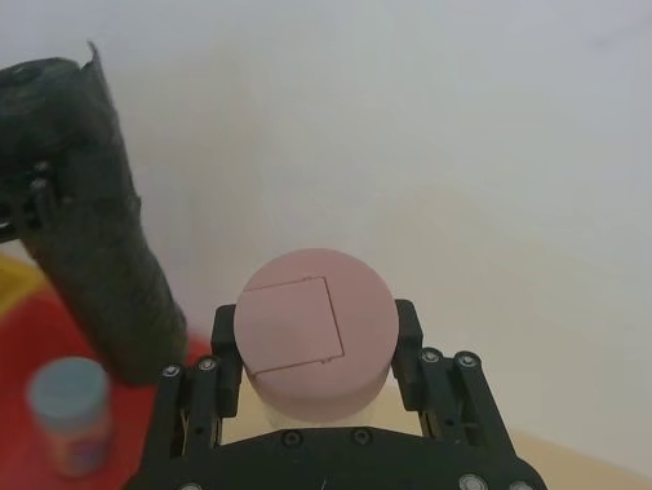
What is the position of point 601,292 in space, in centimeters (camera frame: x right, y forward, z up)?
(15.5, 29.6, -2.7)

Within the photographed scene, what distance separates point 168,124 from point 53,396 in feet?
0.643

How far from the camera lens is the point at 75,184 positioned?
0.168 meters

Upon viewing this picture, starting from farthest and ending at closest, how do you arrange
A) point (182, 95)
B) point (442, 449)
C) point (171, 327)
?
point (182, 95), point (171, 327), point (442, 449)

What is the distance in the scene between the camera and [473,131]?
0.897ft

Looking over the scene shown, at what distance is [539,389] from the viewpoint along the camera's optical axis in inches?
14.05

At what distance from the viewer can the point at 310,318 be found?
0.156 m

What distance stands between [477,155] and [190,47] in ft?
0.585

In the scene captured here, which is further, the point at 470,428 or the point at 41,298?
the point at 41,298

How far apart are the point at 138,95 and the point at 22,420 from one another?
276mm

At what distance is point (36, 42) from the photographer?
12.69 inches

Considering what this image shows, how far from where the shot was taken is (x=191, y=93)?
31.3 cm

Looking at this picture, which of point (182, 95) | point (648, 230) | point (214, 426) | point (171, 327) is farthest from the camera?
point (182, 95)

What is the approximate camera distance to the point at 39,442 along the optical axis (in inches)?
15.10

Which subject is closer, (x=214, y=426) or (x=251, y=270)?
(x=214, y=426)

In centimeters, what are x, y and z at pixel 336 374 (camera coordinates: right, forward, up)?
(0.3, 14.7, -3.7)

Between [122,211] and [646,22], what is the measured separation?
9.15 inches

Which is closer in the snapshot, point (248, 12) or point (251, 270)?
point (248, 12)

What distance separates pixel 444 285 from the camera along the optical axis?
1.103 feet

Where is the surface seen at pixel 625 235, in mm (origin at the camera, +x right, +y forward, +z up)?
(156, 273, 5)

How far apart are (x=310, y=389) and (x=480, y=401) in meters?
0.046

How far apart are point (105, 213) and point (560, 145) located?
218mm

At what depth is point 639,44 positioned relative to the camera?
22.6 centimetres
